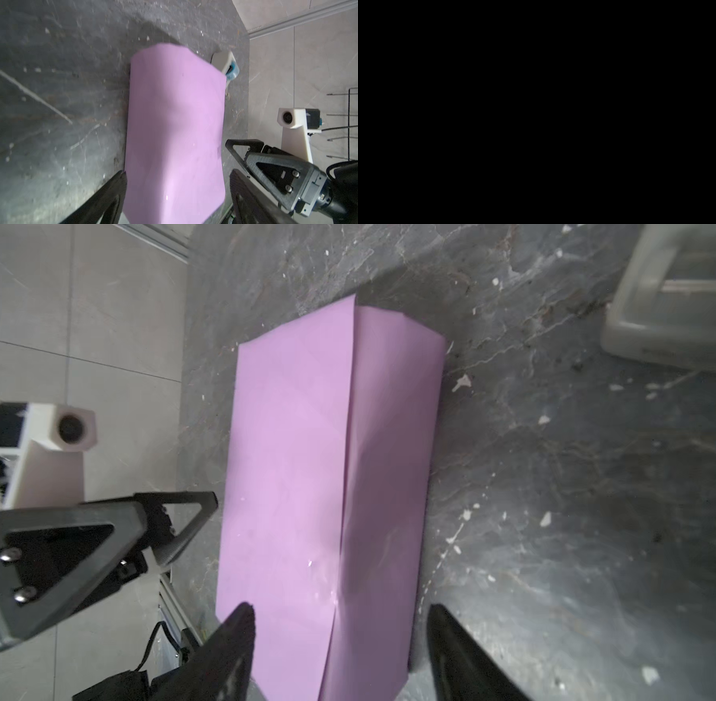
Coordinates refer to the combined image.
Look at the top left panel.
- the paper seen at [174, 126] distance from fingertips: 4.7 centimeters
